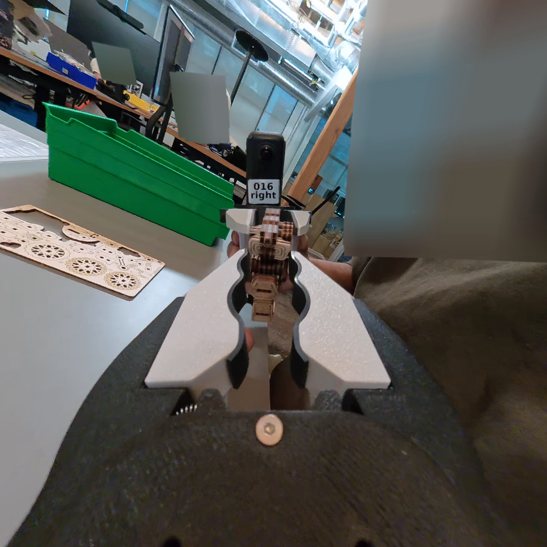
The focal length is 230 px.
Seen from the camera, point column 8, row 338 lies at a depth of 0.154 metres.
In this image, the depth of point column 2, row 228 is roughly 0.226 metres.
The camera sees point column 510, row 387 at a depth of 0.138 metres.
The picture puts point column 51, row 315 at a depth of 0.182 metres.
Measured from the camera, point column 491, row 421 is 0.137 metres away.
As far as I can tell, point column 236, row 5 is 3.588 metres from the camera.
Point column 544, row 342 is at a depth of 0.135 metres.
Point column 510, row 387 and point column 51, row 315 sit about 0.323 metres from each other.
